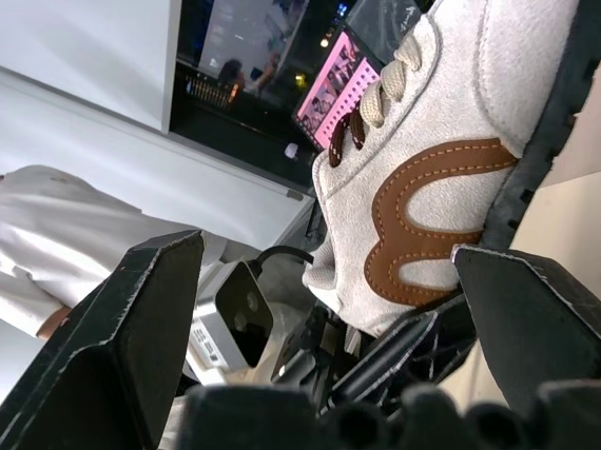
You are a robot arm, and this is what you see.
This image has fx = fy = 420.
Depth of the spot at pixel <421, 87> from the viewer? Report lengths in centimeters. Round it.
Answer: Around 11 centimeters.
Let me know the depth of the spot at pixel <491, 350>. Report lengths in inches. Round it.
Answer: Around 3 inches.
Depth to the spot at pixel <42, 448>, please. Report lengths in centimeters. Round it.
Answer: Around 5 centimeters.
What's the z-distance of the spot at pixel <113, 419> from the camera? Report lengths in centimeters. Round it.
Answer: Around 6 centimeters.
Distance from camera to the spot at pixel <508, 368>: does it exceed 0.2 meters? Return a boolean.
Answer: False
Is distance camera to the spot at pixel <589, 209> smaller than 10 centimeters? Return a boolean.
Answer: False
